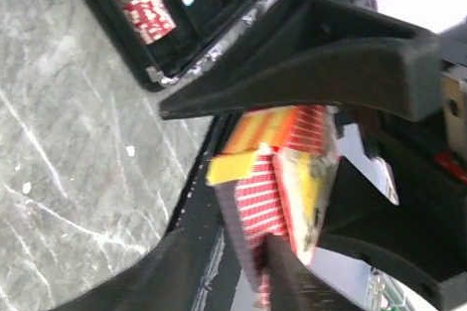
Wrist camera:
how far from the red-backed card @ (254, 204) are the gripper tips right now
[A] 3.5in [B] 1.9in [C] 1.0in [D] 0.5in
C
